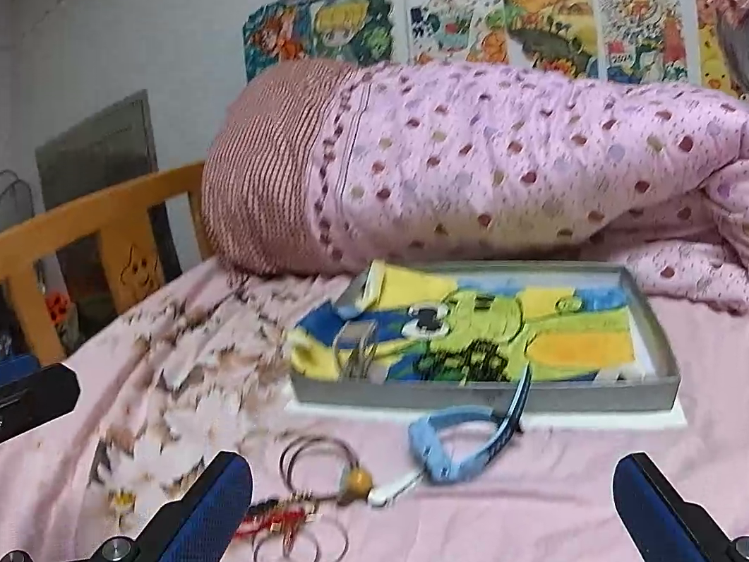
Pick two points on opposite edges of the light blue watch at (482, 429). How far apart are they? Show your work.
Physical size ~ 8.3 cm
Edges: (418, 462), (523, 409)
Size in the image = sqrt((523 - 418)**2 + (462 - 409)**2) = 118 px
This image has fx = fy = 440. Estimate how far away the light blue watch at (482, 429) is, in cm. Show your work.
Depth = focal length * physical size / size in the image = 440 * 8.3 / 118 = 30.9 cm
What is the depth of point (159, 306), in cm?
55.6
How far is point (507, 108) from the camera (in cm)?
52.0
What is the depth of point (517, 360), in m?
0.422
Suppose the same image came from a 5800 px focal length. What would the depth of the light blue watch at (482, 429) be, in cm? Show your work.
Depth = focal length * physical size / size in the image = 5800 * 8.3 / 118 = 408.0 cm
